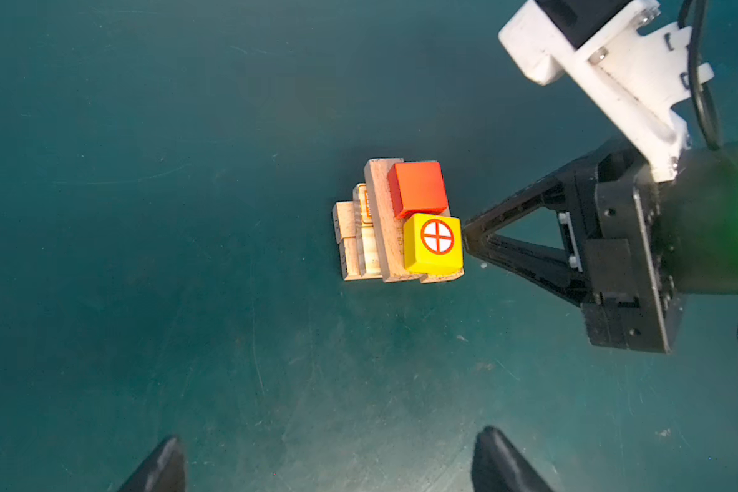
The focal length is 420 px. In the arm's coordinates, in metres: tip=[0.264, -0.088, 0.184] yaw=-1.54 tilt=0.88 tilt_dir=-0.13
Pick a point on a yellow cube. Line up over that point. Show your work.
Yellow cube: pixel (433, 244)
Going straight down, the gripper lands at: (268, 417)
Error right in the image ≈ 0.085 m
Error up in the image ≈ 0.084 m
Image right, in the arm's axes = (cos(yaw), sin(yaw)) = (cos(-1.54), sin(-1.54)) = (0.031, -1.000)
Image up, in the arm's axes = (-sin(yaw), cos(yaw)) = (1.000, 0.031)
Move = error right × image right + error up × image up = 0.085 × (0.031, -1.000) + 0.084 × (1.000, 0.031) = (0.087, -0.082) m
Target = tip + move = (0.264, -0.088) + (0.087, -0.082) = (0.351, -0.170) m
Distance to move = √(0.087² + (-0.082)²) = 0.120 m
Already lined up (within 0.02 m)? 0.120 ≥ 0.02, so no
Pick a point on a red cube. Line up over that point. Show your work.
Red cube: pixel (418, 188)
Going straight down, the gripper lands at: (268, 417)
Error right in the image ≈ 0.080 m
Error up in the image ≈ 0.119 m
Image right, in the arm's axes = (cos(yaw), sin(yaw)) = (cos(-1.54), sin(-1.54)) = (0.031, -1.000)
Image up, in the arm's axes = (-sin(yaw), cos(yaw)) = (1.000, 0.031)
Move = error right × image right + error up × image up = 0.080 × (0.031, -1.000) + 0.119 × (1.000, 0.031) = (0.121, -0.076) m
Target = tip + move = (0.264, -0.088) + (0.121, -0.076) = (0.385, -0.164) m
Distance to move = √(0.121² + (-0.076)²) = 0.143 m
Already lined up (within 0.02 m)? 0.143 ≥ 0.02, so no
